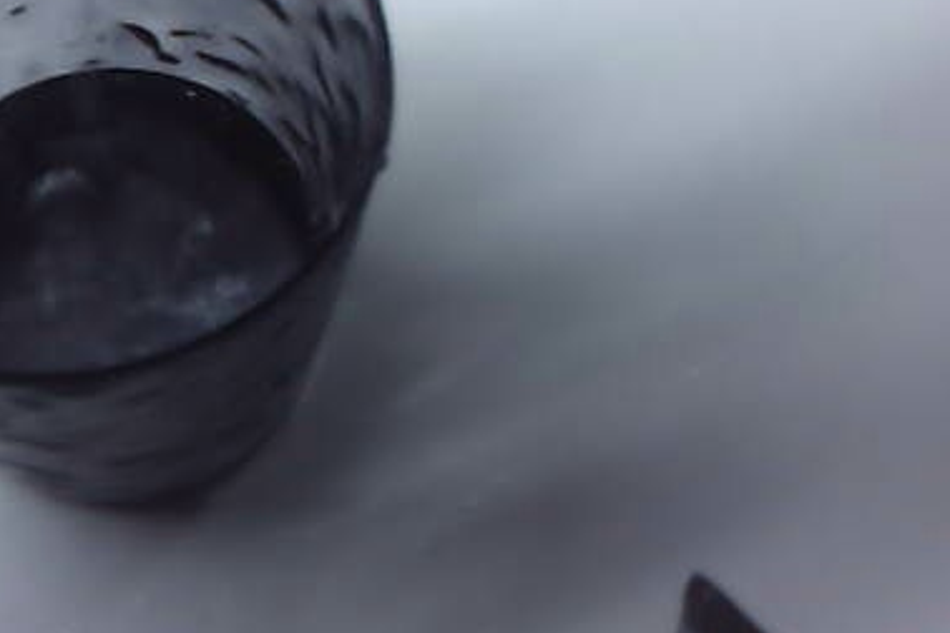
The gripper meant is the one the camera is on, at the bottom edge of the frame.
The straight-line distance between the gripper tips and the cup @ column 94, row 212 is 12.3 centimetres.
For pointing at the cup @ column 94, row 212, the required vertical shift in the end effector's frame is down.
